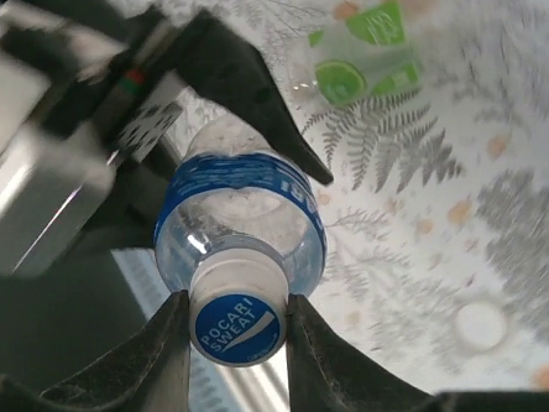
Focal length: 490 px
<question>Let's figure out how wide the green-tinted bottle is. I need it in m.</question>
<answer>0.059 m.</answer>
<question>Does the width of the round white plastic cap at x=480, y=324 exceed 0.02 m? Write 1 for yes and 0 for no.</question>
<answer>1</answer>
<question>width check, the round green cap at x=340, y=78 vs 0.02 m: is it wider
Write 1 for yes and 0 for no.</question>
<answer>1</answer>
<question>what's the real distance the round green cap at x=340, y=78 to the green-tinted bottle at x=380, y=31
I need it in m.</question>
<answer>0.044 m.</answer>
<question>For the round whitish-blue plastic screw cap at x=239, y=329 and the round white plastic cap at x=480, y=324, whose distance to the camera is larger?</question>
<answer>The round white plastic cap.</answer>
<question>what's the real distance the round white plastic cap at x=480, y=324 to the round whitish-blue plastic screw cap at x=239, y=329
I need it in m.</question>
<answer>0.292 m.</answer>
